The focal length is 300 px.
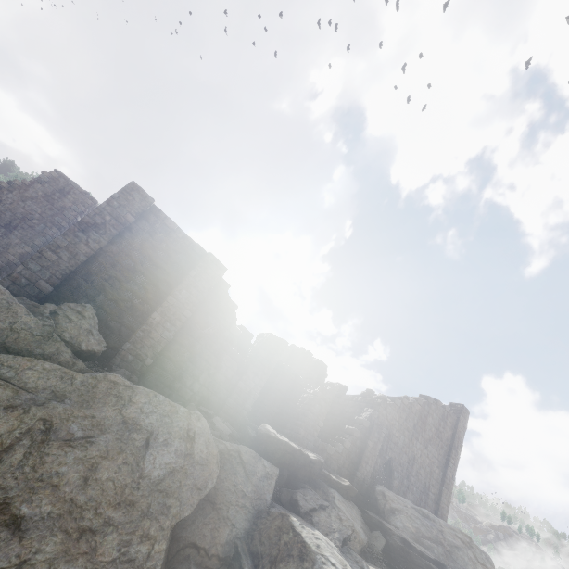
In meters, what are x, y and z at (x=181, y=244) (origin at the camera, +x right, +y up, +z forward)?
(-5.14, 1.97, 14.69)

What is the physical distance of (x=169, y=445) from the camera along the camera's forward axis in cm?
829

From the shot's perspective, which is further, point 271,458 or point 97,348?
point 271,458

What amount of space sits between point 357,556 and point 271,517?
11.8 ft

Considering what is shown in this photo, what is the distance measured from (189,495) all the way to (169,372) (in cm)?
635

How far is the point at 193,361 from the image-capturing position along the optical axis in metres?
14.0

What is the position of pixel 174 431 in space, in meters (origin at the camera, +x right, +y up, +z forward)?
(-3.25, -4.34, 8.66)

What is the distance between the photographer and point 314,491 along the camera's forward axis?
12.7m

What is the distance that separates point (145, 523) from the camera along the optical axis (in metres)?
6.95

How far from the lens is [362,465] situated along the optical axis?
60.4ft

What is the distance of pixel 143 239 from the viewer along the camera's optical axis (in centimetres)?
1374

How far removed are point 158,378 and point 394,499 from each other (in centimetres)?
1480

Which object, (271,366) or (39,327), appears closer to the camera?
(39,327)

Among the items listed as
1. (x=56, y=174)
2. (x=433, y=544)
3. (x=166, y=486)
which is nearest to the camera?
(x=166, y=486)

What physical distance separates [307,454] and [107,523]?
792 cm

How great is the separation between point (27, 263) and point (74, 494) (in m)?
8.60

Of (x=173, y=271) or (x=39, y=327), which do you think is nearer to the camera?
(x=39, y=327)

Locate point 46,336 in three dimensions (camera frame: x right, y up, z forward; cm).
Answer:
(-735, -163, 907)

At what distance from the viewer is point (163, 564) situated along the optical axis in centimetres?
677

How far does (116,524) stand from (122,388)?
3293 millimetres

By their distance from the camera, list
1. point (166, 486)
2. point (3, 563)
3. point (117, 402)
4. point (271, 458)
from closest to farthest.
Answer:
point (3, 563) → point (166, 486) → point (117, 402) → point (271, 458)

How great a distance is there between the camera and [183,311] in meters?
13.9

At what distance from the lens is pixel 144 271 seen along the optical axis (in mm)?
13491
